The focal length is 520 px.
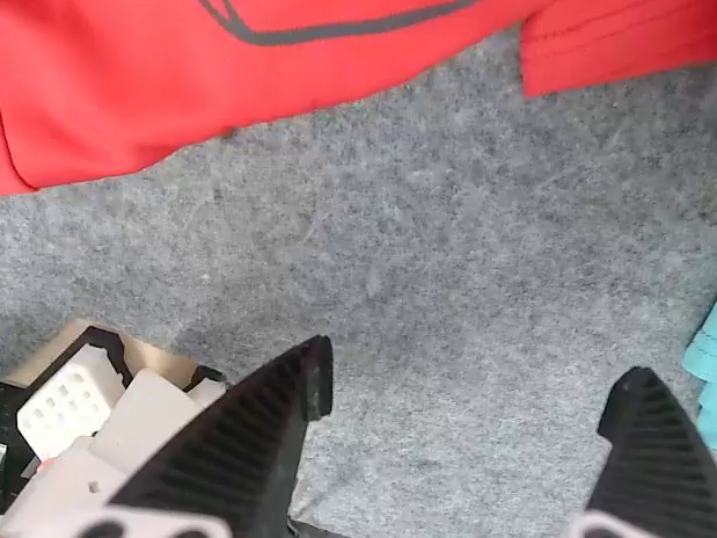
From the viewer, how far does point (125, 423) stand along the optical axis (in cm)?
21.3

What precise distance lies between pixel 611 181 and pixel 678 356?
0.286 ft

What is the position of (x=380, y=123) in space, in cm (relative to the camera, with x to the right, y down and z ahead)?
(0.8, -5.2, 18.6)

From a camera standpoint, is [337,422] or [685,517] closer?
[685,517]

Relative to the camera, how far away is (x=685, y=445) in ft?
0.29

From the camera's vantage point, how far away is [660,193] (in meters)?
0.19

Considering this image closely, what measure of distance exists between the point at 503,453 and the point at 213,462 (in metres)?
0.20

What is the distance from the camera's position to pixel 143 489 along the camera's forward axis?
8.2 centimetres

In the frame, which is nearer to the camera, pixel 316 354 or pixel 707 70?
pixel 316 354

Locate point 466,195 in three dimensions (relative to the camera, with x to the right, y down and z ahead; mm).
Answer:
(41, -28, 195)

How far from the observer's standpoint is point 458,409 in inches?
9.56

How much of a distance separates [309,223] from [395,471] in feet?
0.46

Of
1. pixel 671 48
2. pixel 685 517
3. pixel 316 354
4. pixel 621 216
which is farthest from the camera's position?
pixel 621 216

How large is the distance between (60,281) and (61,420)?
66mm

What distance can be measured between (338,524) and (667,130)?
0.25 m

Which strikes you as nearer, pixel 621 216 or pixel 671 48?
pixel 671 48

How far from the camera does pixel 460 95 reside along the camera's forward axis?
17.9cm

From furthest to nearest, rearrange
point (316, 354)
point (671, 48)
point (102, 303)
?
1. point (102, 303)
2. point (671, 48)
3. point (316, 354)

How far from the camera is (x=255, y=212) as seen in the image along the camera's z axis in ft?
0.68

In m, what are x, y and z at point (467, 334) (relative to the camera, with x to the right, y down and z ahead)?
(0.047, 0.028, 0.223)

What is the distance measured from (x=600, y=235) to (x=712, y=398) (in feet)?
0.29

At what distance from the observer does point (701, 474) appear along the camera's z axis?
8.3 cm

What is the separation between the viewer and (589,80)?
0.17 m
